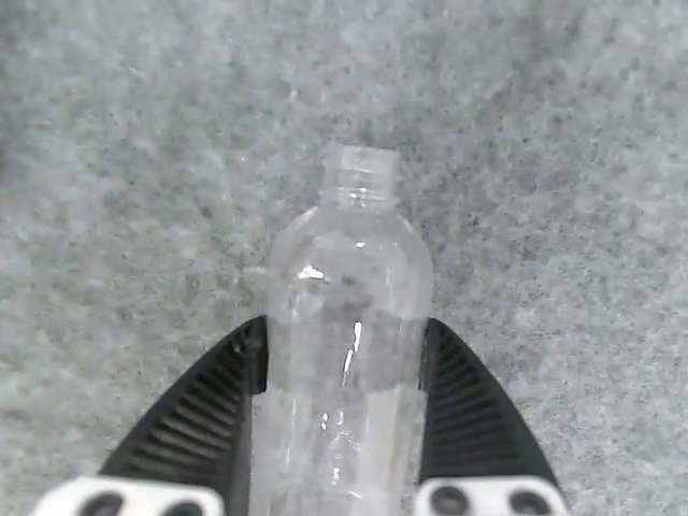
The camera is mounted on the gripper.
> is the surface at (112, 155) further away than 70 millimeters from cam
Yes
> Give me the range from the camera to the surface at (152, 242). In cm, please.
13.7 centimeters
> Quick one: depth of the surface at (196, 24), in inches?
4.9 inches
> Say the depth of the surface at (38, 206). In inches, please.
5.2 inches
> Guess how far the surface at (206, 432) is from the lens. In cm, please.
9.3 centimeters
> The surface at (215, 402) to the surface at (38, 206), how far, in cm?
7.8 centimeters
